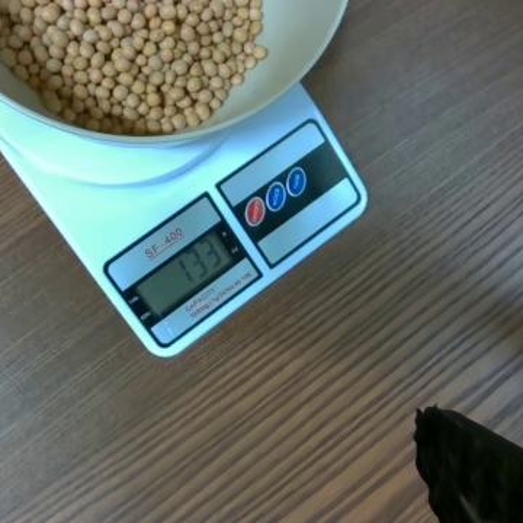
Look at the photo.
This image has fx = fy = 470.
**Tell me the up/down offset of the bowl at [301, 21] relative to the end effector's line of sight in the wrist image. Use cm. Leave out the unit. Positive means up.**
7.7

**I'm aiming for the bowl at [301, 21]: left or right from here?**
right

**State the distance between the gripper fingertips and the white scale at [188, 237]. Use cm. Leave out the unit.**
16.1

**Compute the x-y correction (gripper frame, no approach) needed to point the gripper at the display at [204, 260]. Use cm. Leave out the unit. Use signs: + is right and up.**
-0.3, -3.8

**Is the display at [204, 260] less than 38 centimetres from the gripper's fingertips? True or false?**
true

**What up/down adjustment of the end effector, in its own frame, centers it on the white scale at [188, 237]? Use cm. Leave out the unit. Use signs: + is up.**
-2.6

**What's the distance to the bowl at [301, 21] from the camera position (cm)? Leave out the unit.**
20.9

